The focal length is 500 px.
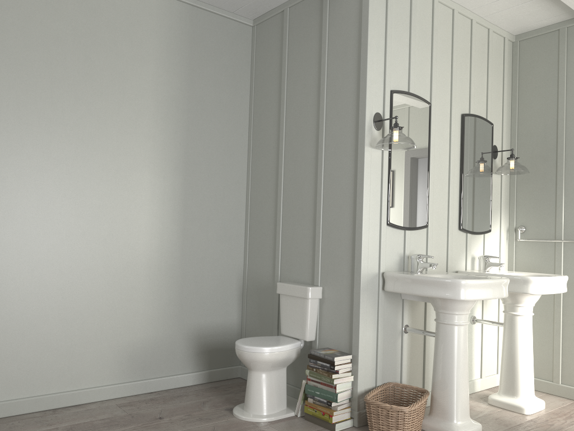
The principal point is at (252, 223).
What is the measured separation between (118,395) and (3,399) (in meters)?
0.69

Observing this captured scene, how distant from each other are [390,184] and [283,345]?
1182mm

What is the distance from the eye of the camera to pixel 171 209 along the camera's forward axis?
3.47 m

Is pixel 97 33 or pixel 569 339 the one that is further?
pixel 569 339

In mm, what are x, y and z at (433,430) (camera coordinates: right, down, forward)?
(1026, 1171, 2808)

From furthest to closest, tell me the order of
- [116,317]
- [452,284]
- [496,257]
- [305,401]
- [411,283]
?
[496,257], [116,317], [305,401], [411,283], [452,284]

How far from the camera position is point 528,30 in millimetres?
3898

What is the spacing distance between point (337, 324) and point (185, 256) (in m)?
1.18

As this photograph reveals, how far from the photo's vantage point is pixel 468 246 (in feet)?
11.8

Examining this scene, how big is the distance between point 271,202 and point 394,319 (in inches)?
46.6

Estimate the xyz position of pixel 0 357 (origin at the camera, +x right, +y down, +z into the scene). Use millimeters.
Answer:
(-1434, 766, 2823)

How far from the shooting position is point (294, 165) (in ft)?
11.3

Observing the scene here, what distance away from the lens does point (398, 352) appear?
10.2 feet

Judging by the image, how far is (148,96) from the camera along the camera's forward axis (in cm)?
337

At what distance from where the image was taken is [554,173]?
147 inches

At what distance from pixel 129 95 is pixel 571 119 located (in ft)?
10.5

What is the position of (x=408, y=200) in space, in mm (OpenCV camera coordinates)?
(999, -144, 3159)

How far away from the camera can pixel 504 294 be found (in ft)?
9.25

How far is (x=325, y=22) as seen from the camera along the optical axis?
3.24m

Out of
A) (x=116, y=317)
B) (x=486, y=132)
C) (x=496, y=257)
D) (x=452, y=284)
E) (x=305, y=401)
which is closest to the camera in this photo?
(x=452, y=284)

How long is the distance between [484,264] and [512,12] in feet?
6.04

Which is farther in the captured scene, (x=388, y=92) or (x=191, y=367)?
(x=191, y=367)
